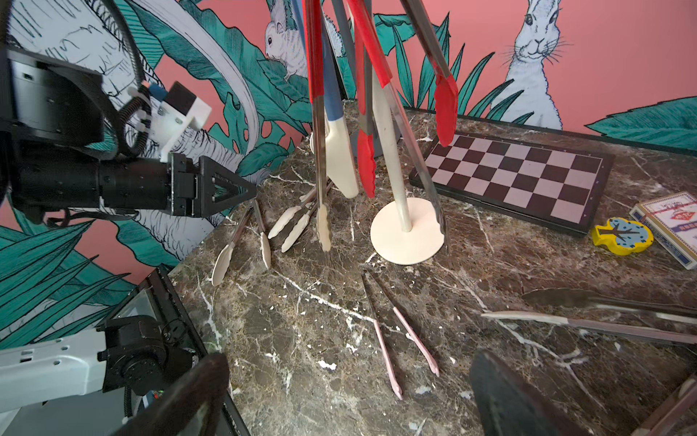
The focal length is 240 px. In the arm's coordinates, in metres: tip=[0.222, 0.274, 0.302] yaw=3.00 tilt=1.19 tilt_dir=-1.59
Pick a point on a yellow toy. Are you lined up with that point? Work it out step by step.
Yellow toy: pixel (625, 237)
Spot straight below the gripper: (415, 421)
Gap right in the picture: about 0.315 m
Gap up in the picture: about 0.180 m
Picture right, in the arm's axes = (cos(yaw), sin(yaw)) = (cos(3.00), sin(3.00)) = (-0.990, 0.141)
Picture up, in the arm's axes = (-sin(yaw), cos(yaw)) = (-0.141, -0.990)
Move = gap right * picture right + gap up * picture up = 0.315 * (-0.990, 0.141) + 0.180 * (-0.141, -0.990) = (-0.337, -0.134) m
Target = tip + move = (0.222, 0.274) + (-0.337, -0.134) = (-0.115, 0.140) m
Length of the move = sqrt((-0.337)^2 + (-0.134)^2) = 0.363 m
Lined up (within 0.02 m)? 0.363 >= 0.02, so no
